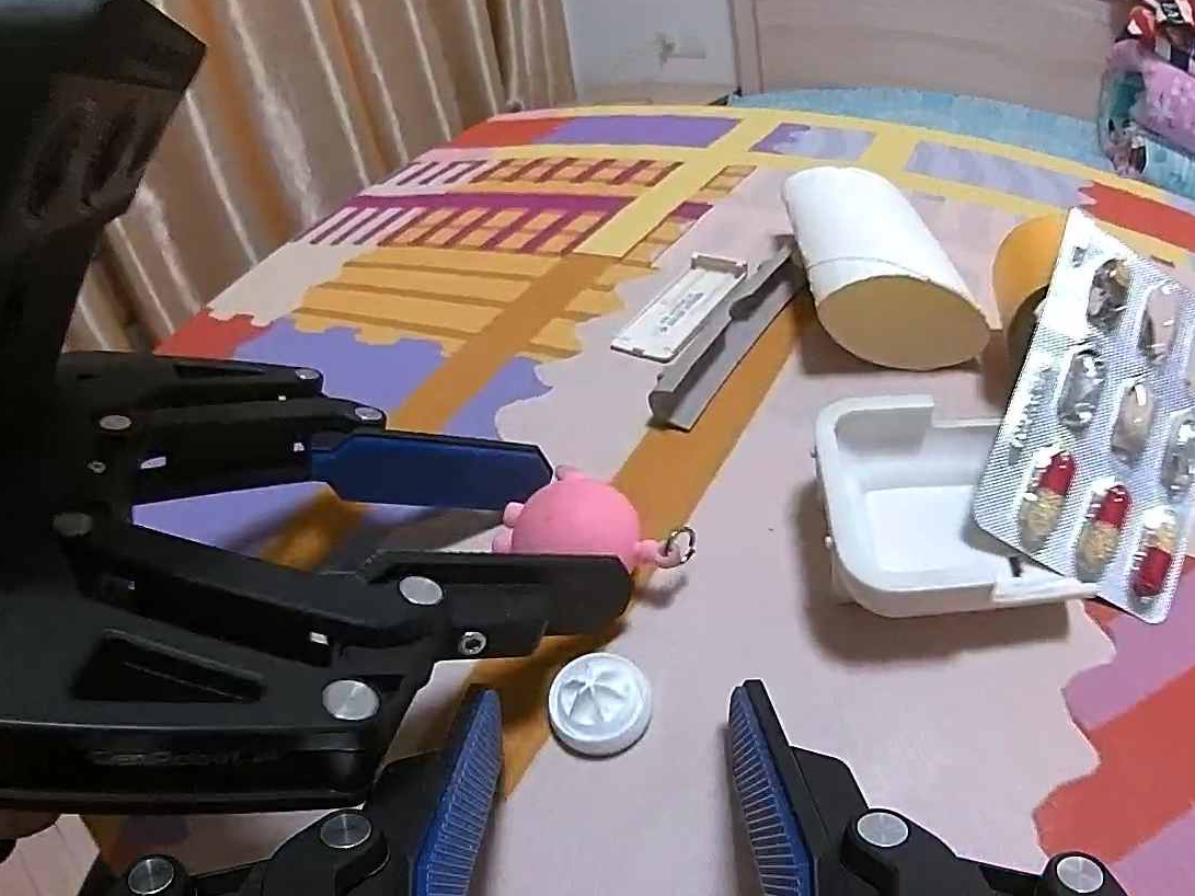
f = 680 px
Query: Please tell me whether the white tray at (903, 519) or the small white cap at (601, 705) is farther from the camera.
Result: the white tray
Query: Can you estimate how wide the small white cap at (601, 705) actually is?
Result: 2.1cm
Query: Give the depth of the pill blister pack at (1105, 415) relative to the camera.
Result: 13.0cm
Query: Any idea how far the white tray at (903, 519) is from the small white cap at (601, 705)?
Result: 8.3cm
